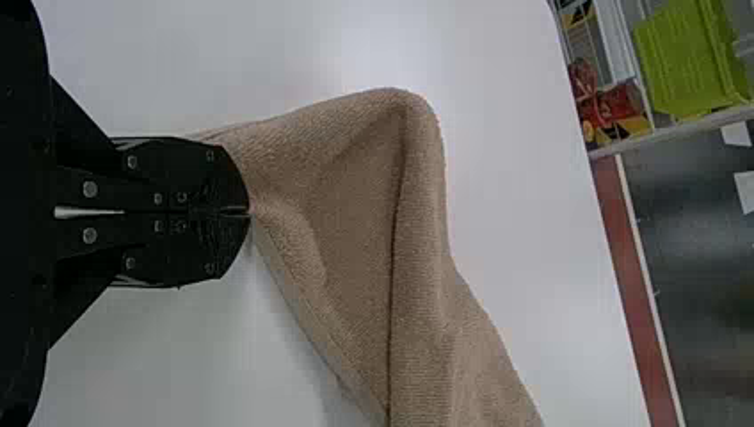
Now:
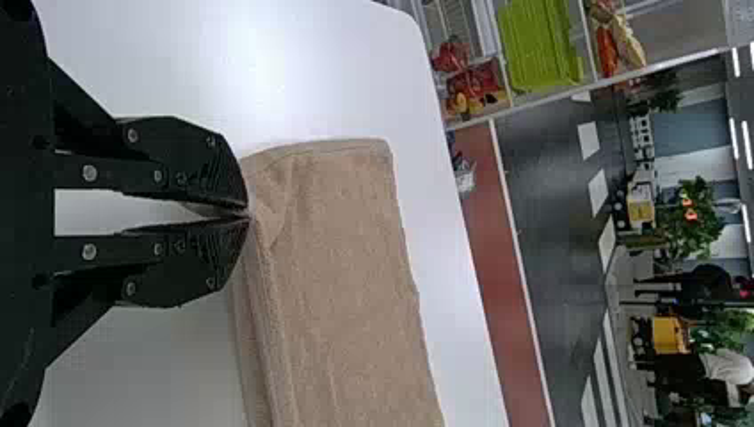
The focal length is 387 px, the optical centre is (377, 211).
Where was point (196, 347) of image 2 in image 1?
[250, 305]
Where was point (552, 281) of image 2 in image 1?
[705, 362]
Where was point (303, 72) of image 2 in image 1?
[413, 18]
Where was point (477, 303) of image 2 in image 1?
[625, 345]
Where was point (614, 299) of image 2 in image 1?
out of view
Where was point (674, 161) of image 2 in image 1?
out of view
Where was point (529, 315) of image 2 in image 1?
[673, 400]
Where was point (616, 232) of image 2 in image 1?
out of view
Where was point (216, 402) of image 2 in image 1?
[266, 387]
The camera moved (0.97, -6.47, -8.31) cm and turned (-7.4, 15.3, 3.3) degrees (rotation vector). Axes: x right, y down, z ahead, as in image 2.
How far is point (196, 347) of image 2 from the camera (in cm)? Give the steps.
Match in image 1: (250, 305)
Lens distortion: small
Without the rotation = (250, 305) rotated by (7.4, -15.3, -3.3) degrees = (132, 273)
Disparity in y = 273 - 347 = -74 px
Pixels from centre = 273 - 211 = 62 px
Depth = (focal length * move down - pixels from centre * move ahead) / disparity = (387 * (-6.47) - 62 * (-8.31)) / (-74) = (-2503.89 - (-515.22)) / (-74) = -1988.67 / (-74) = 26.9 cm
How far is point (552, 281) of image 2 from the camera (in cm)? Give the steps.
Match in image 1: (705, 362)
Lens distortion: small
Without the rotation = (705, 362) rotated by (7.4, -15.3, -3.3) degrees = (555, 275)
Disparity in y = 275 - 281 = -6 px, too small to triangulate
Depth: about 382.2 cm
